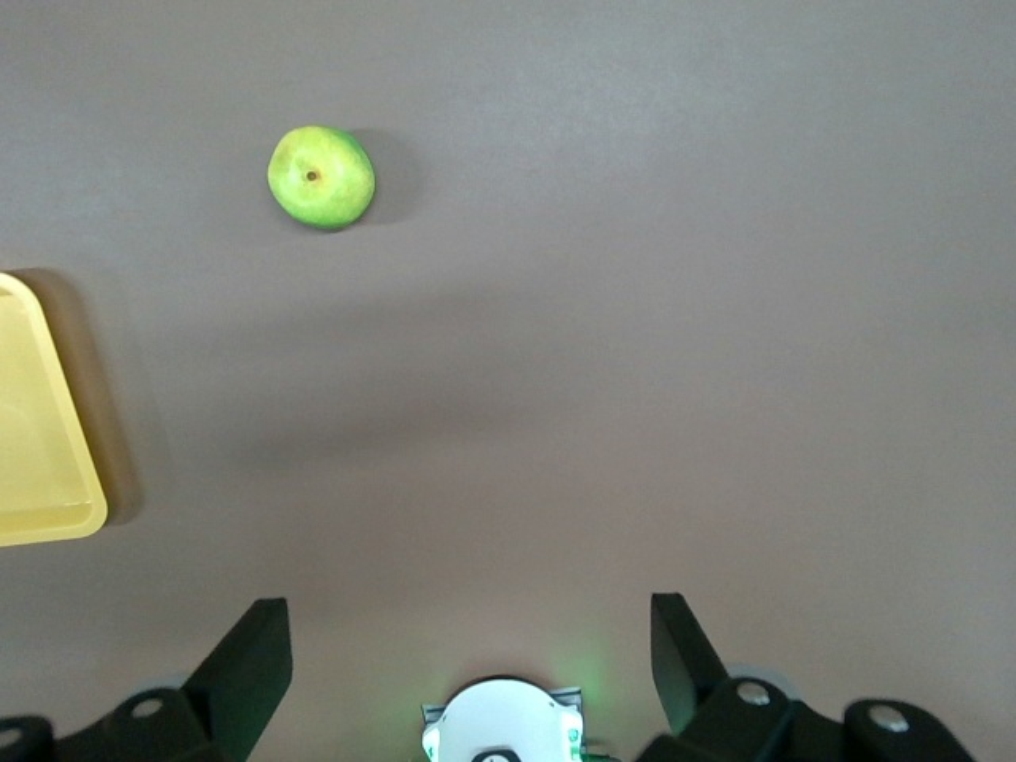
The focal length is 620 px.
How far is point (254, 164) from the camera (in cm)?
53.3
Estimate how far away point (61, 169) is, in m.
0.53
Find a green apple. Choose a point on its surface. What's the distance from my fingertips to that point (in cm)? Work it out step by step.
Where the fingertips would meet: pixel (471, 607), depth ~ 16.4 cm
Green apple: pixel (319, 167), depth ~ 47.6 cm
Forward = object depth - fingertip depth = 47.6 - 16.4 = 31.2 cm
Right of the fingertips ~ -13.9 cm
Down from the fingertips ~ -22.8 cm
Straight-line distance = sqrt(forward**2 + right**2 + down**2) = sqrt(31.2**2 + (-13.9)**2 + (-22.8)**2) = 41.1 cm
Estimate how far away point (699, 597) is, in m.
0.68
